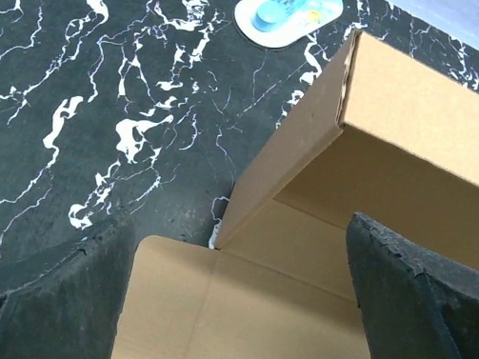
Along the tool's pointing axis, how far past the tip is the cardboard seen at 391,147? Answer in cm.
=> 3.8 centimetres ahead.
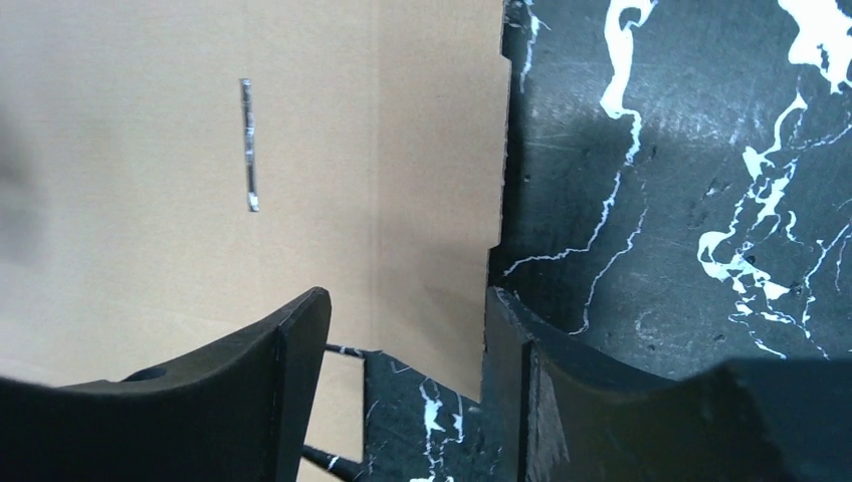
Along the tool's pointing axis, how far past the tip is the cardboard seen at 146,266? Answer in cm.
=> 6.3 centimetres ahead.
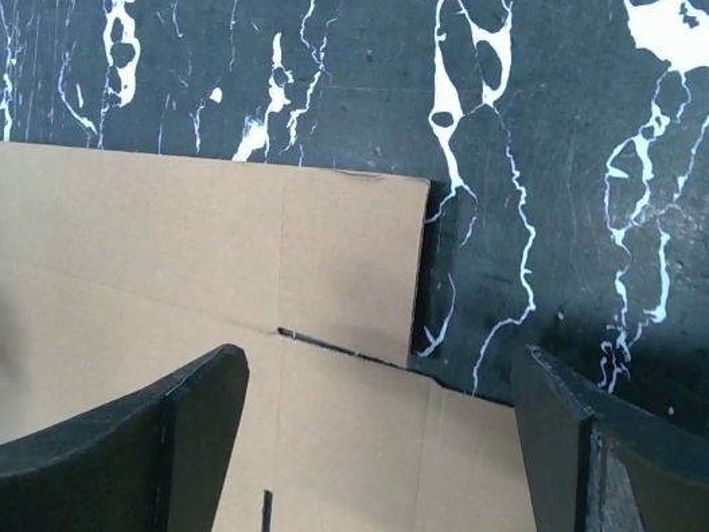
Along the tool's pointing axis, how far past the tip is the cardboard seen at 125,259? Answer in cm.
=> 9.1 centimetres ahead.
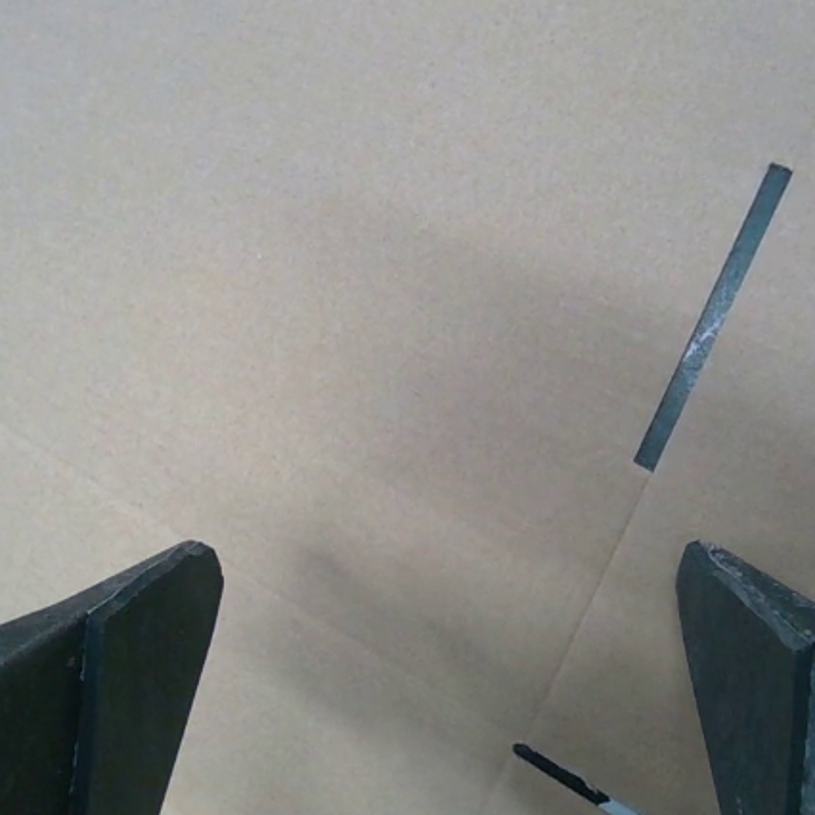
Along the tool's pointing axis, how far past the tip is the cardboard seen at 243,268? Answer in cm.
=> 7.2 centimetres ahead.
